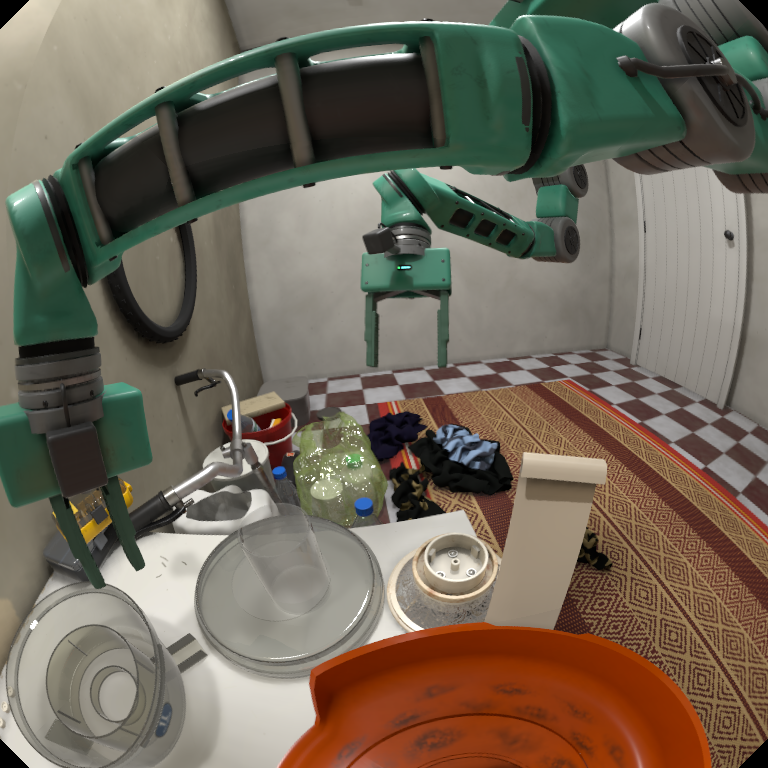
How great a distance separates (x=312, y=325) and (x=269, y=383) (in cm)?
51.4

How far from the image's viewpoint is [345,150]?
101 mm

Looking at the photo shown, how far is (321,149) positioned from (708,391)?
2338 mm

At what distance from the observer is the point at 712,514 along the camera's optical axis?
1.860 feet

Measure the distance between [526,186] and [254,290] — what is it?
6.526 feet

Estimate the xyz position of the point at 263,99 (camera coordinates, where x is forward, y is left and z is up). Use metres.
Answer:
(0.076, 0.044, 0.104)

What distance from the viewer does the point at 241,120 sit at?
3.11 inches

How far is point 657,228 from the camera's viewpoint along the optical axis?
1.39 meters

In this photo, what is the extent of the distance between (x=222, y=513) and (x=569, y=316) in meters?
2.54

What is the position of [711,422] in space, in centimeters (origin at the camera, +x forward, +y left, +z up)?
(102.3, -175.7, -20.6)

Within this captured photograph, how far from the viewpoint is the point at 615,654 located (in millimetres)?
74

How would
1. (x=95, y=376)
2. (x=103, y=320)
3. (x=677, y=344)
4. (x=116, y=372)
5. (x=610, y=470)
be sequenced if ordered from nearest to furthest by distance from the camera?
(x=95, y=376) < (x=103, y=320) < (x=116, y=372) < (x=610, y=470) < (x=677, y=344)

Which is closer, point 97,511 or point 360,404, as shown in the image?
point 97,511

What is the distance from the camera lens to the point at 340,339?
1998 mm

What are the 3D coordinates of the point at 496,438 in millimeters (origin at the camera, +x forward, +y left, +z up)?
(1227, -463, -224)

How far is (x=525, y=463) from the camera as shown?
5.32 inches

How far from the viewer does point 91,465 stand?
115mm

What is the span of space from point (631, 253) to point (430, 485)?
238.8 centimetres

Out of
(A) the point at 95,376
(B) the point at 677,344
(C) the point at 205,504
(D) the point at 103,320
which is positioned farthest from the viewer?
(B) the point at 677,344

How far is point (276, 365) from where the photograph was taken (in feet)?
6.55

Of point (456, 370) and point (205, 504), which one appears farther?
point (456, 370)

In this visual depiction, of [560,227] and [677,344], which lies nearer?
[560,227]

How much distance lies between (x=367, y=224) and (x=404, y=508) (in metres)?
1.61
